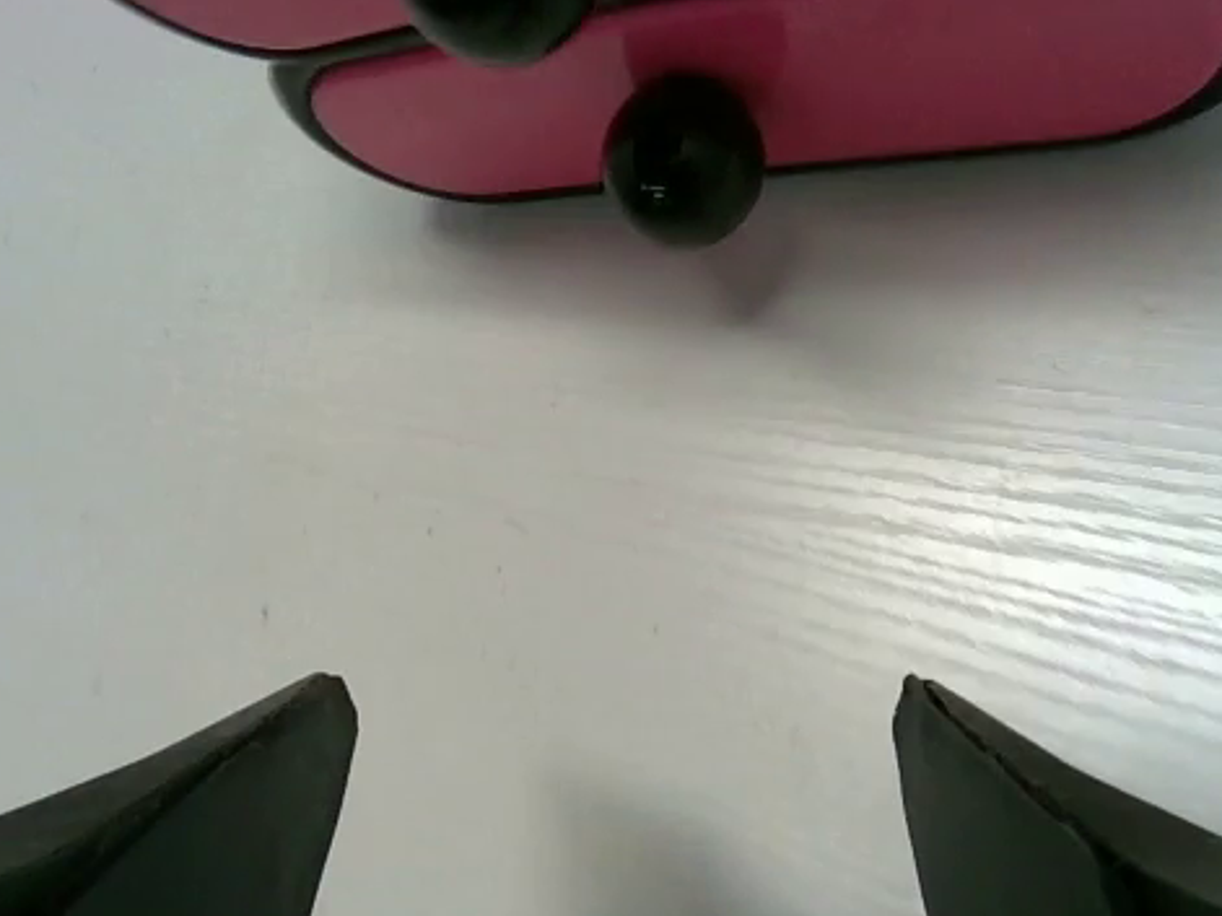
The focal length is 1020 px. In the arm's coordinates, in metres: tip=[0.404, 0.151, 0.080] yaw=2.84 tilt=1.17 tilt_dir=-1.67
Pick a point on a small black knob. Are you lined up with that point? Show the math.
Small black knob: pixel (683, 141)
Spot straight below the gripper: (764, 738)
Error right in the image ≈ 0.005 m (measured parallel to the ground, though from here the point appears left of the landing spot)
Error up in the image ≈ 0.103 m
Image right, in the arm's axes = (cos(yaw), sin(yaw)) = (cos(2.84), sin(2.84)) = (-0.955, 0.297)
Image up, in the arm's axes = (-sin(yaw), cos(yaw)) = (-0.297, -0.955)
Move = error right × image right + error up × image up = 0.005 × (-0.955, 0.297) + 0.103 × (-0.297, -0.955) = (-0.035, -0.097) m
Target = tip + move = (0.404, 0.151) + (-0.035, -0.097) = (0.369, 0.054) m
Distance to move = √((-0.035)² + (-0.097)²) = 0.103 m
Lined up (within 0.02 m)? 0.103 ≥ 0.02, so no
